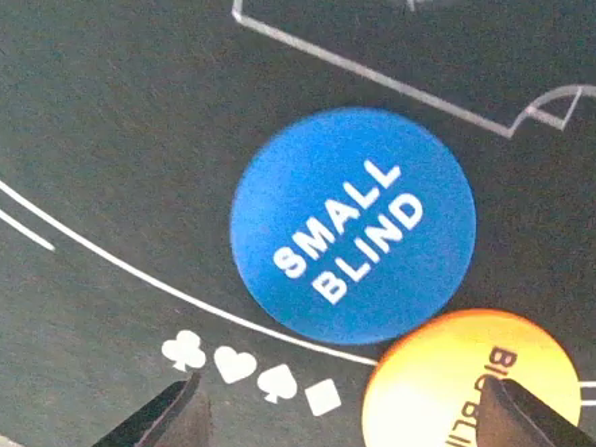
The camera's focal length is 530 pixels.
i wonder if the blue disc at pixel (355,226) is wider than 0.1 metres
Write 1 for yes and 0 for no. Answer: 0
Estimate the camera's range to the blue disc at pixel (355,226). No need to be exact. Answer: The blue disc at pixel (355,226) sits about 4 inches away.
